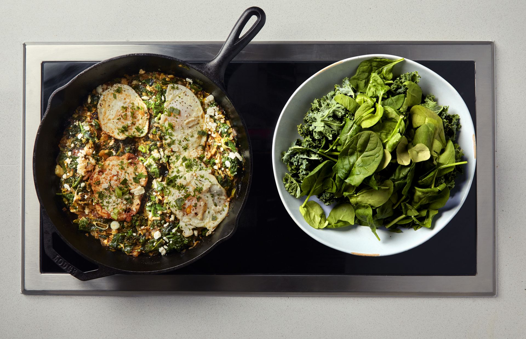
- the white ceramic bowl at pixel (359, 232) width, estimated (mm): 275
- the cast iron skillet at pixel (65, 112) width across (mm): 324
- the induction cooktop at pixel (265, 213) max extent (mm): 700
- the stainless steel cooktop trim at pixel (271, 280) vs the cast iron skillet at pixel (65, 112) bigger: stainless steel cooktop trim
- object width the fried egg at pixel (183, 122) (mm): 62
- length (the fried egg at pixel (183, 122)) (mm): 106
